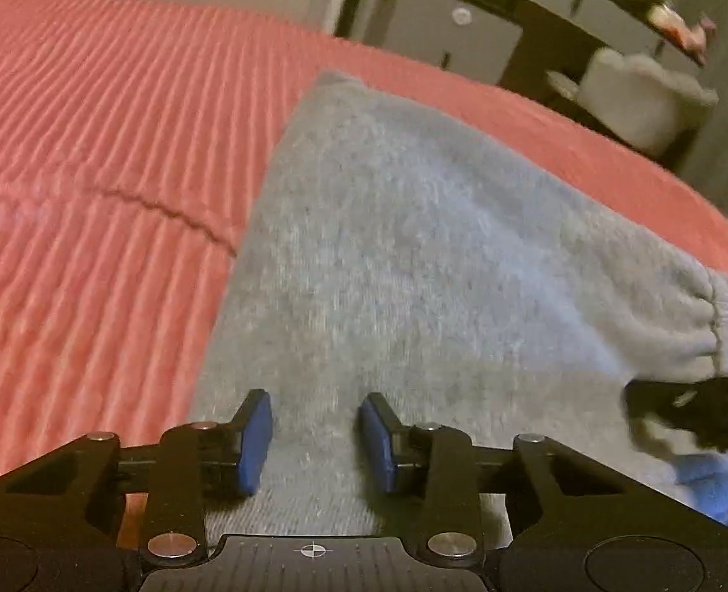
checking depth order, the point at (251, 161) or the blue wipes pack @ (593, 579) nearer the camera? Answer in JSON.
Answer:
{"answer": null}
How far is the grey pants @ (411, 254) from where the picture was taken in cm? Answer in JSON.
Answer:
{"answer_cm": 20.7}
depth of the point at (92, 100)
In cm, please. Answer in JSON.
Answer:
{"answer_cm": 28.9}
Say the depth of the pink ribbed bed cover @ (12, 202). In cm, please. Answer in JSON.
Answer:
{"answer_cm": 20.3}
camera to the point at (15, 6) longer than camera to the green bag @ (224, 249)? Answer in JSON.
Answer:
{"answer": null}
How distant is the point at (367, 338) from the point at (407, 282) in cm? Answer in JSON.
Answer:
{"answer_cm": 3.4}
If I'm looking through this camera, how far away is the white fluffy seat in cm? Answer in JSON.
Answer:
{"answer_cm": 119.7}
